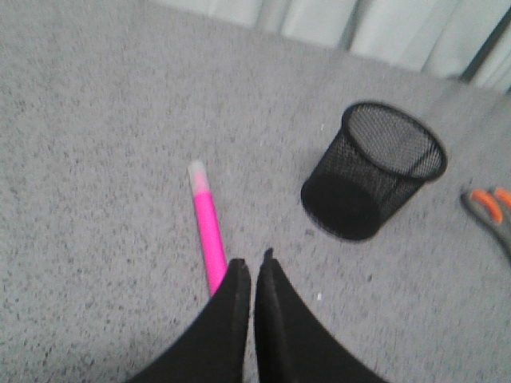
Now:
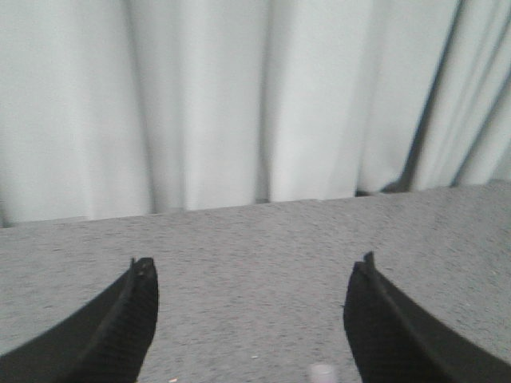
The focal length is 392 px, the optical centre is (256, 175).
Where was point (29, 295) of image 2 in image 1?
[168, 43]
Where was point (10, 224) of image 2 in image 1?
[147, 0]
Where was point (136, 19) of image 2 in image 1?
out of view
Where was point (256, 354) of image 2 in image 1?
[325, 131]
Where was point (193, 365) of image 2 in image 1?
[280, 121]
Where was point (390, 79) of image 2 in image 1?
out of view
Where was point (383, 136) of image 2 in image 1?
[464, 25]
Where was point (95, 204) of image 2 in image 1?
[219, 0]
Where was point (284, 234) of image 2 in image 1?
[357, 75]
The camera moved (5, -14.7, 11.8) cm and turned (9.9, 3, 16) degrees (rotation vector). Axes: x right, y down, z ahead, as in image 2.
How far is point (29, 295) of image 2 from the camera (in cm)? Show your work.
Match in image 1: (168, 43)
Lens distortion: small
Corrected for the turn = (168, 43) rotated by (-9.9, -3, -16) degrees = (127, 144)
Shift in y = 144 - 295 = -151 px
Pixels from centre = 144 - 175 = -31 px
Depth = (focal length * move down - pixels from centre * move ahead) / shift = (392 * (-14.7) - (-31) * 11.8) / (-151) = (-5762.4 - (-365.8)) / (-151) = -5396.6 / (-151) = 35.7 cm
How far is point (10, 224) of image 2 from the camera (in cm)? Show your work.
Match in image 1: (147, 0)
Lens distortion: small
Corrected for the turn = (147, 0) rotated by (-9.9, -3, -16) degrees = (97, 110)
Shift in y = 110 - 224 = -114 px
Pixels from centre = 110 - 175 = -65 px
Depth = (focal length * move down - pixels from centre * move ahead) / shift = (392 * (-14.7) - (-65) * 11.8) / (-114) = (-5762.4 - (-767)) / (-114) = -4995.4 / (-114) = 43.8 cm
